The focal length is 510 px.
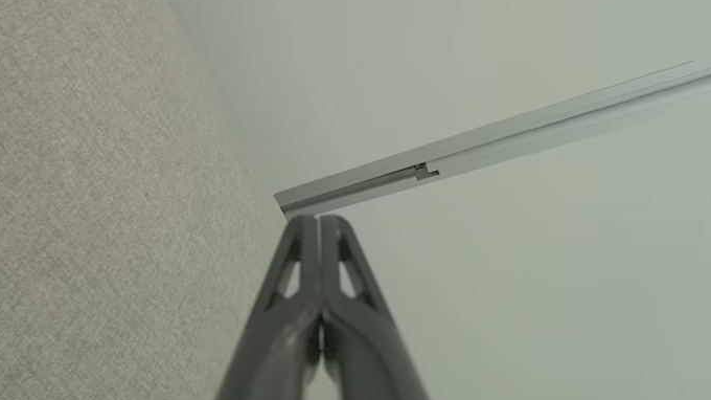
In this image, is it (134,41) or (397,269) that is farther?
(397,269)

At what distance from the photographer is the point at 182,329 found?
0.25 meters

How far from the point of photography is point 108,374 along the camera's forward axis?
0.20 metres

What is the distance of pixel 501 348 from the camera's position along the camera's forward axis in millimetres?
981

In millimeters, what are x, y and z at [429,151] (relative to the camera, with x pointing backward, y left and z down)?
(-759, -107, -73)

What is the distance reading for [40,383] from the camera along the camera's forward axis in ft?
0.55

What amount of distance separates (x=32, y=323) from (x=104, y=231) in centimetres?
5.5

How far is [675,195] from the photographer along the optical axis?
786 millimetres

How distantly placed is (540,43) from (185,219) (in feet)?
1.78

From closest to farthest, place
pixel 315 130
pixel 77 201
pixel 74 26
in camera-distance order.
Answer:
pixel 77 201, pixel 74 26, pixel 315 130

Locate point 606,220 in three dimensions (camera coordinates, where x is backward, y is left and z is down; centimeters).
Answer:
(-81.6, -39.2, 3.1)

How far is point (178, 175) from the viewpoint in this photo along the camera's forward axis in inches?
11.59

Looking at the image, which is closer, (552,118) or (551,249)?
(552,118)

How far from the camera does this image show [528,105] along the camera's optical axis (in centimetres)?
71.0

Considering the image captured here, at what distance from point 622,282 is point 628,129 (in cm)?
29.0

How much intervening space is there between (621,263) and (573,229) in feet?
0.38

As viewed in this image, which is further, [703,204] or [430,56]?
[703,204]

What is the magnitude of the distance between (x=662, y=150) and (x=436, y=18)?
0.39m

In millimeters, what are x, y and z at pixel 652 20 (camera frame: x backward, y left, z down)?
(-641, -369, -223)

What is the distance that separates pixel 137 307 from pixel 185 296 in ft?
0.13

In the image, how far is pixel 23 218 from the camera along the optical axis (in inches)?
7.11

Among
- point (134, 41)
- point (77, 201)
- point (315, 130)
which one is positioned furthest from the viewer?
point (315, 130)

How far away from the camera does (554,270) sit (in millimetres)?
875
